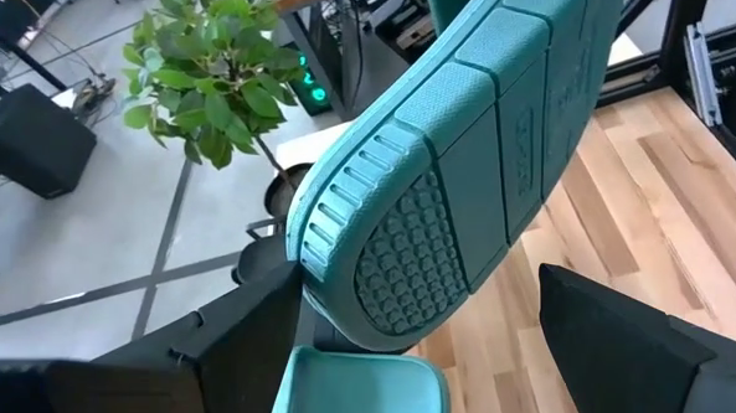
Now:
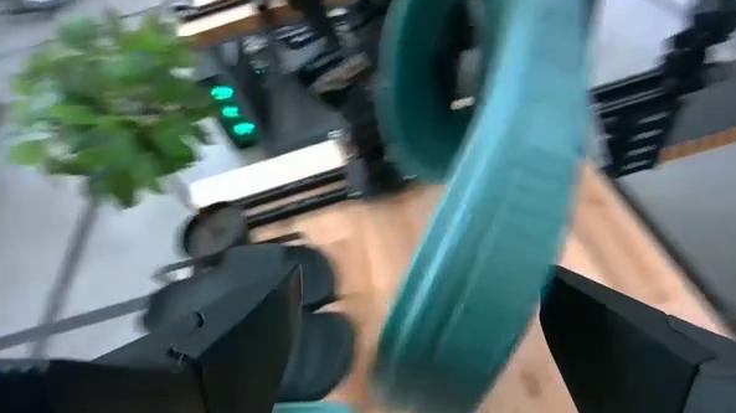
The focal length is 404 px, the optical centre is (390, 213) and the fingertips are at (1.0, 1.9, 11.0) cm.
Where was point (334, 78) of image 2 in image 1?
[418, 31]
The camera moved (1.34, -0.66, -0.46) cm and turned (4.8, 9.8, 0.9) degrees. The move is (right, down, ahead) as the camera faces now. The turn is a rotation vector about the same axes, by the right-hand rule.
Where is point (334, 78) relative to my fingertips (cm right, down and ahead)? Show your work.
Match in image 1: (418, 31)
Lens distortion: small, but there's too little parallax to triangulate reliably
Depth by eye ≈ 30.2 cm
Right of the camera = (x - centre x) * depth / focal length = (334 - 390) * 30.2 / 404 = -4.2 cm
Down from the camera = (y - centre y) * depth / focal length = (78 - 213) * 30.2 / 404 = -10.1 cm
Offset = (right, down, depth) - fingertips = (-4.2, -10.1, 30.2) - (1.0, 1.9, 11.0) = (-5.2, -12.0, 19.2) cm
Between the fingers? no
